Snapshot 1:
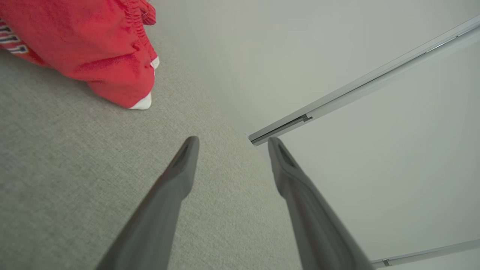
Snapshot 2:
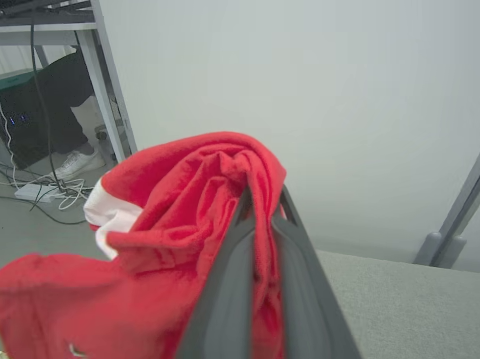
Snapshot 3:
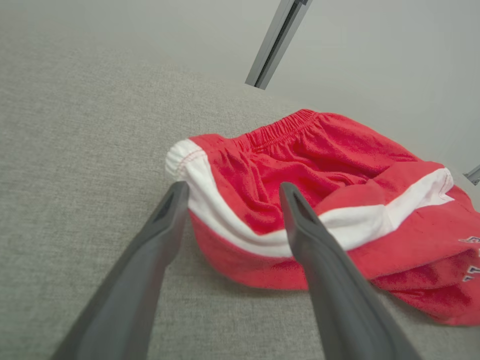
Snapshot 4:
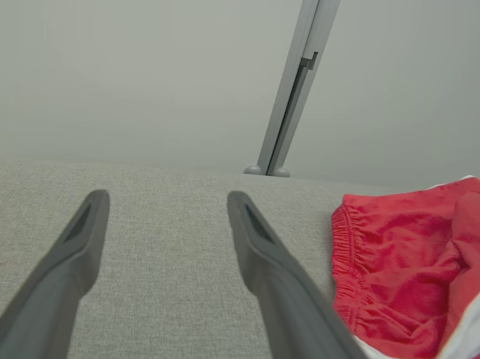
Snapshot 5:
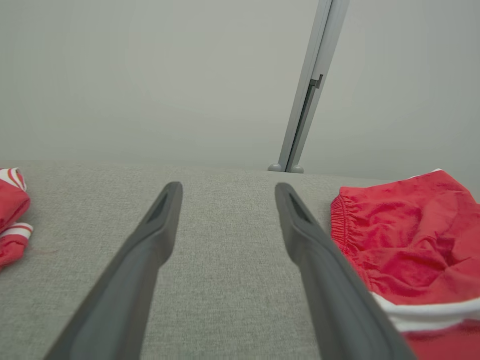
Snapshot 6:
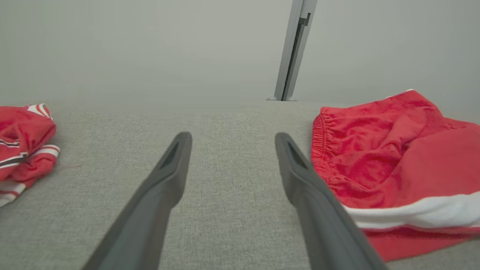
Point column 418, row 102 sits 354 mm from the camera.
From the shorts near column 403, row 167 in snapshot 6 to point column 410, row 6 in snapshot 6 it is 669 mm.
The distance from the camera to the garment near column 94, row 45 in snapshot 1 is 137 mm.
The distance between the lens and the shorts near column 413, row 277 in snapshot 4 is 249 mm.
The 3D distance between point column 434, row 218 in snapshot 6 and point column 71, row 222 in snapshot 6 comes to 306 mm.
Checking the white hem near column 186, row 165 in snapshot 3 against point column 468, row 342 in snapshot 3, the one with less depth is the white hem near column 186, row 165 in snapshot 3.
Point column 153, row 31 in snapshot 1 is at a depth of 332 mm.
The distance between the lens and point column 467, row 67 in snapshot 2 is 442 mm.
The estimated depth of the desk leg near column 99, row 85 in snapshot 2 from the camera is 908 mm.
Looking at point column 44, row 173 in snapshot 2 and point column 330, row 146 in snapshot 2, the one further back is point column 44, row 173 in snapshot 2.
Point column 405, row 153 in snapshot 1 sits 721 mm from the camera.
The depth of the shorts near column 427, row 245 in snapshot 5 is 227 mm.
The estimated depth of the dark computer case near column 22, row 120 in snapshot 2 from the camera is 1396 mm.
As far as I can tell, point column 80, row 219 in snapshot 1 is 130 mm from the camera.
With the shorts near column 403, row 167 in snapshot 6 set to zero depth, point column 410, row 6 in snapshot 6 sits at 401 mm.
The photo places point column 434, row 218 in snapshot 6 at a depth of 184 mm.
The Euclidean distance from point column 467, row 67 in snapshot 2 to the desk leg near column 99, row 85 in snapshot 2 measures 1082 mm.
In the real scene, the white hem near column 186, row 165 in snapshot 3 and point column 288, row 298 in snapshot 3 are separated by 103 mm, point to point.
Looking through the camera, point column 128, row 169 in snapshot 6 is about 238 mm away.
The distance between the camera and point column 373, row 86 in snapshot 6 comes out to 761 mm.
